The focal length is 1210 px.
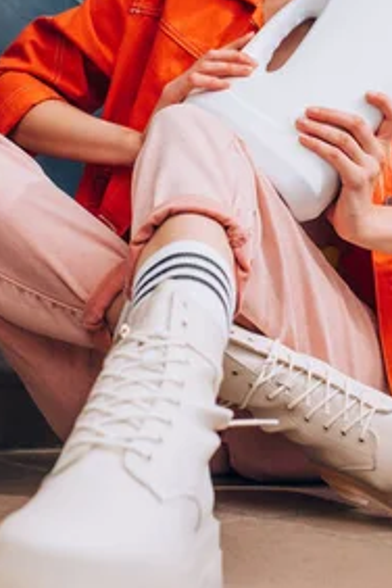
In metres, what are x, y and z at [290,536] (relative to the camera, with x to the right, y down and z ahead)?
(0.09, 0.23, 1.17)

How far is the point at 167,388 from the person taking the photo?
887 mm

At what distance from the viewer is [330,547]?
1.13m

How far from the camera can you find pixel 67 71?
1.53 m

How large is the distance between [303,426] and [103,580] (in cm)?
49

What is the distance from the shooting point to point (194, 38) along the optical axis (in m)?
1.48

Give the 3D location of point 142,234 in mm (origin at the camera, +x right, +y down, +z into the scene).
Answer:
(-46, -51, 1045)

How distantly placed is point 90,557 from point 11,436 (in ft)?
3.68

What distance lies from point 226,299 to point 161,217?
0.31 feet

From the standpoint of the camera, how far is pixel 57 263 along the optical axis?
1.29m

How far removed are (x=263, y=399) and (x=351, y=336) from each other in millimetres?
205

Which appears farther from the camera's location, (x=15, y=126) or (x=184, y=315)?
(x=15, y=126)

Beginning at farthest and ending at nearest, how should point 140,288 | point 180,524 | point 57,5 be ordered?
point 57,5, point 140,288, point 180,524

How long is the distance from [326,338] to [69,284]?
0.28m

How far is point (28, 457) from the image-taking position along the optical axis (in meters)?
1.76

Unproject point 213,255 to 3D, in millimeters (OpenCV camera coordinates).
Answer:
(15, -32, 998)

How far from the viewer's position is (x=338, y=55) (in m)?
1.23

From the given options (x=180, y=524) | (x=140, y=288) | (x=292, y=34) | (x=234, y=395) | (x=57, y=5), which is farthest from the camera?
(x=57, y=5)

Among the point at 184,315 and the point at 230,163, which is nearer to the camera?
the point at 184,315

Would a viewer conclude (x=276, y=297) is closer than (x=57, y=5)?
Yes

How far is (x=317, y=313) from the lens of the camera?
4.25ft

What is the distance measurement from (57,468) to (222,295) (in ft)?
0.72

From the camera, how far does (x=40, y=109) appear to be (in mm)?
1445
